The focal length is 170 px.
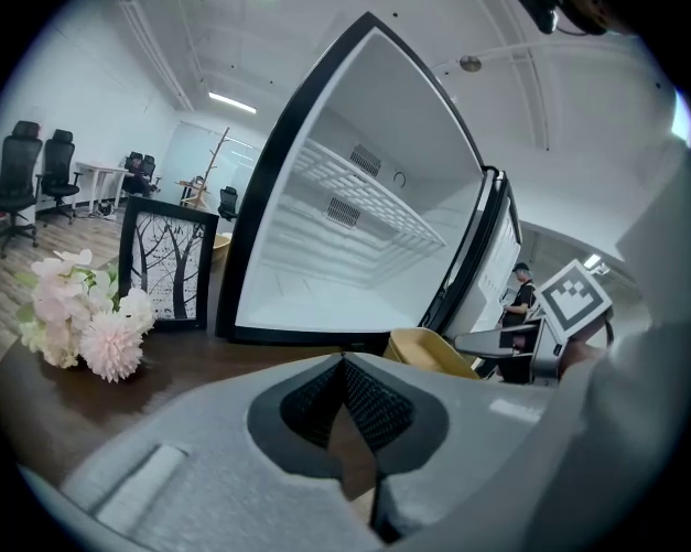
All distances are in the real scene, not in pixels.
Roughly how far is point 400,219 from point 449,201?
0.547 feet

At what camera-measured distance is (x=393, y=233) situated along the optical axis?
1.588 ft

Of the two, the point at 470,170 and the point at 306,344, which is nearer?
the point at 306,344

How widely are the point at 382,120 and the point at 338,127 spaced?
10.3cm

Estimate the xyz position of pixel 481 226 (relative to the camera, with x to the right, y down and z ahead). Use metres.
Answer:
(0.307, -0.111, 0.308)

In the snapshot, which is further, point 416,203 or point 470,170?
point 416,203

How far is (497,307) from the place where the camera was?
493 mm

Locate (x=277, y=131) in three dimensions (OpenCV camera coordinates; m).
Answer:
(-0.061, -0.129, 0.113)

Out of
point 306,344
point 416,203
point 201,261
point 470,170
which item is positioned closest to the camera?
point 201,261

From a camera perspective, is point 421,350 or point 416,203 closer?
point 421,350

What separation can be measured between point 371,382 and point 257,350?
0.196 m

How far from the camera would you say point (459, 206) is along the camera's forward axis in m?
0.342

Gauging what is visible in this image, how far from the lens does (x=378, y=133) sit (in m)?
0.317

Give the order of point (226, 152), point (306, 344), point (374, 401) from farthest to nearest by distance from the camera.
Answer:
point (226, 152) > point (306, 344) > point (374, 401)

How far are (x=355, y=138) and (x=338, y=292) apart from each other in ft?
1.246

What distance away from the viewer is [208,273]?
18.1cm

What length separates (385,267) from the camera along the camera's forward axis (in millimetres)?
497

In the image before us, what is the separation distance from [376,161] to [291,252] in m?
0.325

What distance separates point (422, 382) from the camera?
0.068m

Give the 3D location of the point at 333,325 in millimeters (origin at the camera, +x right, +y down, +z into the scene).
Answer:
(-19, 77, 252)

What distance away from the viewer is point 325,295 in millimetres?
340

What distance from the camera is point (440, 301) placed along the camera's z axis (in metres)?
0.377

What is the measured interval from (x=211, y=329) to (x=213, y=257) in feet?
0.802
